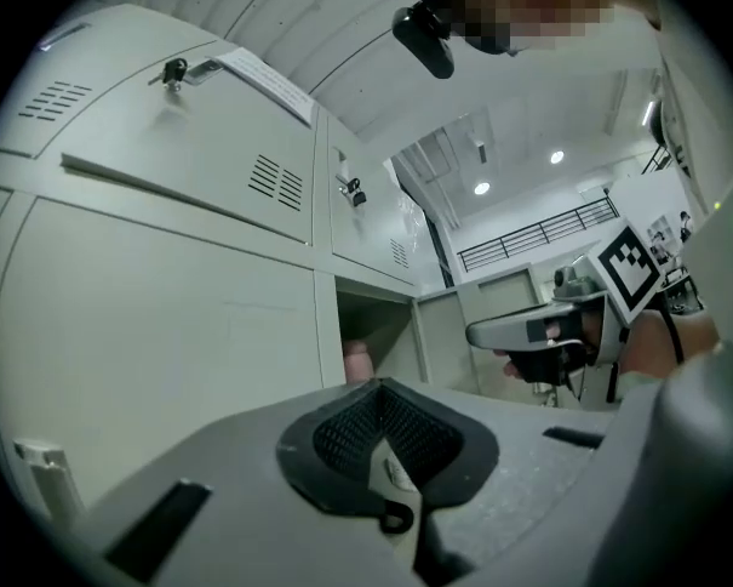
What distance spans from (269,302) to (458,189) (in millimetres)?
6362

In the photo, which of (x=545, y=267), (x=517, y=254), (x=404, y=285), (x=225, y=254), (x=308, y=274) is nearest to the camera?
(x=225, y=254)

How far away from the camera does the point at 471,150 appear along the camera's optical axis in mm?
3555

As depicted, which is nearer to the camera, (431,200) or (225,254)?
(225,254)

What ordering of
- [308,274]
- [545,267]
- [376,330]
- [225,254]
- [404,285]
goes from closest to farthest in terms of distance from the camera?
1. [225,254]
2. [308,274]
3. [404,285]
4. [376,330]
5. [545,267]

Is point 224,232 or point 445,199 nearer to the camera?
point 224,232

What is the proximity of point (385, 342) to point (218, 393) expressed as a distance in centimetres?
43.4

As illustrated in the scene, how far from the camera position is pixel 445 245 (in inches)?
221.32

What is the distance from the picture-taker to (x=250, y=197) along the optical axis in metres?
0.153

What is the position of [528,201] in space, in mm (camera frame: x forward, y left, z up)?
(4454, -5420, 3071)

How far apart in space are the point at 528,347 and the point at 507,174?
6.704 metres

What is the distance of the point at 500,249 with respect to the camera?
5169mm

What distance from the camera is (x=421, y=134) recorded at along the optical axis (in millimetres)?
1067

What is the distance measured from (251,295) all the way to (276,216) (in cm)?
9.1

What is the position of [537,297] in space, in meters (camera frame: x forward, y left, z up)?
(0.258, -0.311, -0.009)

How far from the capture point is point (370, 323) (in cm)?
54.0

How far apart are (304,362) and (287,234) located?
0.427 feet

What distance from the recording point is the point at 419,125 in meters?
1.004

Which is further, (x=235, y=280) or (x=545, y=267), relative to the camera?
(x=545, y=267)

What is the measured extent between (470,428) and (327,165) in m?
0.374

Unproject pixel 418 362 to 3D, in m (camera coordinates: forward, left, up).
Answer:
(0.429, -0.128, -0.171)

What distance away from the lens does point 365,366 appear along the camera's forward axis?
35.2cm

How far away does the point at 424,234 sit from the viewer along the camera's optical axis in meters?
0.877
